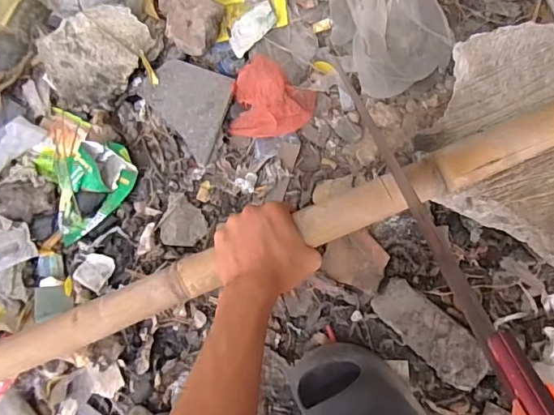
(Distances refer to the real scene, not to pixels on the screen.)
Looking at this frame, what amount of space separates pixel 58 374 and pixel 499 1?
78.3 cm

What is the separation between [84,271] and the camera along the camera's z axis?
0.674m

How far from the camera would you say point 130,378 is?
0.659 m

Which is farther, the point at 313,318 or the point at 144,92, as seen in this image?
the point at 144,92

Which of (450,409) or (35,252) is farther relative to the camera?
(35,252)

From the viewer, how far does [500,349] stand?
1.044 feet

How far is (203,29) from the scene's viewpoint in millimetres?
649

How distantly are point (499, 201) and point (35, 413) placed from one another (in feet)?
2.169

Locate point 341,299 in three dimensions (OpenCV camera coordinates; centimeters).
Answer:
(8.7, 11.9, 61.1)

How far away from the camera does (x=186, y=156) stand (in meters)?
0.680

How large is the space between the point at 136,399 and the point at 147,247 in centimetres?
19.9

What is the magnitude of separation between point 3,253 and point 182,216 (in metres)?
0.251

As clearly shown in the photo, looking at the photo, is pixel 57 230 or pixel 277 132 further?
pixel 57 230

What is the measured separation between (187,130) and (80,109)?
0.179 metres

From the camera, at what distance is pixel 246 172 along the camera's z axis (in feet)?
2.177

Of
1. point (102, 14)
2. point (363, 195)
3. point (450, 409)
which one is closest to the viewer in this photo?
point (363, 195)

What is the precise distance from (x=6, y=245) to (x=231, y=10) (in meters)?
0.459

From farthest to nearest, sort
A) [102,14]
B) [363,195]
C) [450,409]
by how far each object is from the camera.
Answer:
1. [102,14]
2. [450,409]
3. [363,195]

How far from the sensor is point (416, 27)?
59.6cm

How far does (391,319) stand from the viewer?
575 mm

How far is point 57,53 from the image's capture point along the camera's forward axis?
0.674 m

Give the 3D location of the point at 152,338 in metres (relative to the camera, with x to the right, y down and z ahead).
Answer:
(-0.163, 0.173, 0.655)

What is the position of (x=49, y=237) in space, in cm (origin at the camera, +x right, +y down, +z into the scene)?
(-32.4, 4.0, 71.0)
